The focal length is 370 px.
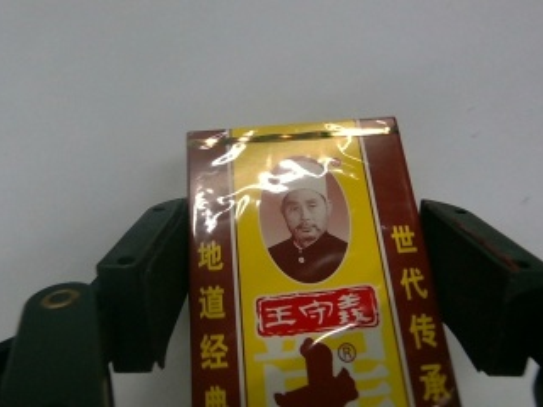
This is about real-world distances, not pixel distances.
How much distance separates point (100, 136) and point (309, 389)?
107mm

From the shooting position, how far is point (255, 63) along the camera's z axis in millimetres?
141

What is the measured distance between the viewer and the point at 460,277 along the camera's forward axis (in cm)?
7.7

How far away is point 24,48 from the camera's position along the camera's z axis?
14.2 centimetres

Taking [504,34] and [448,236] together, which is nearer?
[448,236]

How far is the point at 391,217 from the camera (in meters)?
0.096

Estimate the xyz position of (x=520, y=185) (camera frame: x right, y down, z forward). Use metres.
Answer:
(0.085, -0.006, 0.126)

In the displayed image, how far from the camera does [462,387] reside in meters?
0.105

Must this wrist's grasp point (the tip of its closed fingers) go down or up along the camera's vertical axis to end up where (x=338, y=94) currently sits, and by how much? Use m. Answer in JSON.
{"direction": "up", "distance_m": 0.048}

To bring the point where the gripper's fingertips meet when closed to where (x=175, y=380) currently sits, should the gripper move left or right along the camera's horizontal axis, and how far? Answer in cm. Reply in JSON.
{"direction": "left", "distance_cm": 3.6}

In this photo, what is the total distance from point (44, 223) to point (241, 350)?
80 millimetres

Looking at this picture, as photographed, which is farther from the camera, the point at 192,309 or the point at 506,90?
the point at 506,90

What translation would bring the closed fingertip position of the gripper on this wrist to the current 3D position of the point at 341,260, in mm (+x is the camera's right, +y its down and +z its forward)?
(9, 7, -22)

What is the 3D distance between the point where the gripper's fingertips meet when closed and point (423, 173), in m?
0.049

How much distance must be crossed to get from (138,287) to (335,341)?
0.047 meters

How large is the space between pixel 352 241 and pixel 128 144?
0.278ft

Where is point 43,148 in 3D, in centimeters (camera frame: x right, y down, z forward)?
(-8.0, -1.9, 12.8)

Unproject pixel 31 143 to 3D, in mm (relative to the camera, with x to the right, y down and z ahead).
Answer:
(-85, -21, 129)

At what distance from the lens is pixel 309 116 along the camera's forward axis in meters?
0.134

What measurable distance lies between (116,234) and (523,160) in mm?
141

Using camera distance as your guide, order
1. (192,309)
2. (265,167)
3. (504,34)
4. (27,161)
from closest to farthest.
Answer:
(192,309)
(265,167)
(27,161)
(504,34)

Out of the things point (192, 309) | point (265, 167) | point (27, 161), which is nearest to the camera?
point (192, 309)

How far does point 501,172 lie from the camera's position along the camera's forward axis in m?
0.127

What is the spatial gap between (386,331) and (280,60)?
0.343 ft

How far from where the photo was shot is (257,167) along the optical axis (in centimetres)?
10.0

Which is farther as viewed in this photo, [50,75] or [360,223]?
[50,75]

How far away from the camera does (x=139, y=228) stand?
79 millimetres
